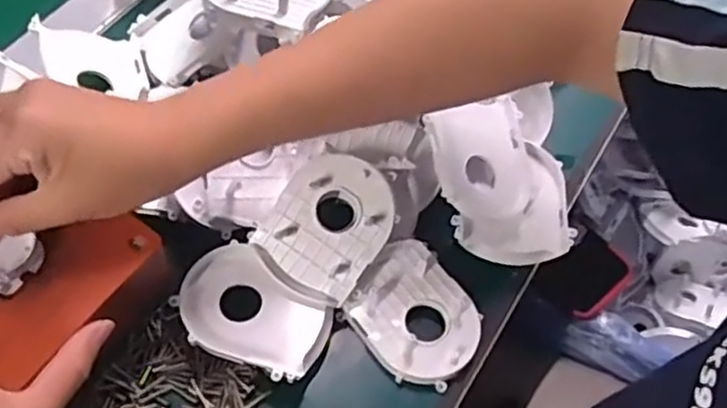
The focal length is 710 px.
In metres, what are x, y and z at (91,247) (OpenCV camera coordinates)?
(-0.135, 0.022, 0.355)

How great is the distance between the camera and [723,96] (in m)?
0.28

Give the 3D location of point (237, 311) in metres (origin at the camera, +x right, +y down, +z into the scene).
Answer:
(-0.070, 0.060, 0.400)

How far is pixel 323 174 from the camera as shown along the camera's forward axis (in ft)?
1.32

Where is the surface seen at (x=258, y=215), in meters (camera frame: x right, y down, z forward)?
(-0.063, 0.007, 0.429)

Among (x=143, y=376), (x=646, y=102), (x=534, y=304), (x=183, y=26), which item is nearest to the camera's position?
(x=646, y=102)

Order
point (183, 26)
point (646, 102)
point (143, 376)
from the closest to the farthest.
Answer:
point (646, 102) < point (143, 376) < point (183, 26)

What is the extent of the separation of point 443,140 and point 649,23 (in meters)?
0.16

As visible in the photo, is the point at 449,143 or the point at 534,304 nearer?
the point at 449,143

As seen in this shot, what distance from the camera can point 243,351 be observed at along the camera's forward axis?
15.23 inches

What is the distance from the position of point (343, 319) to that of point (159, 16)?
25.4cm

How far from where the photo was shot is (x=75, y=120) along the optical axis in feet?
1.04

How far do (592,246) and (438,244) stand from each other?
0.24 meters

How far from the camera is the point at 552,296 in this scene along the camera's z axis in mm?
606

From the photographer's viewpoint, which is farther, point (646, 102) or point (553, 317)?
point (553, 317)

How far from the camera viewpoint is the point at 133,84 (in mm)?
482

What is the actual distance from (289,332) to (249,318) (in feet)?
0.08

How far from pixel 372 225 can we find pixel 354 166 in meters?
0.04

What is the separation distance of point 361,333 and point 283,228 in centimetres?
7.5

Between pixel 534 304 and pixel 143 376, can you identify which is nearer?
pixel 143 376

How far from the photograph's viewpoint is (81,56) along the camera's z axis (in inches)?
18.41

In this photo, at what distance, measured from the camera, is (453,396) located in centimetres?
40.1

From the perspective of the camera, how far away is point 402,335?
15.96 inches
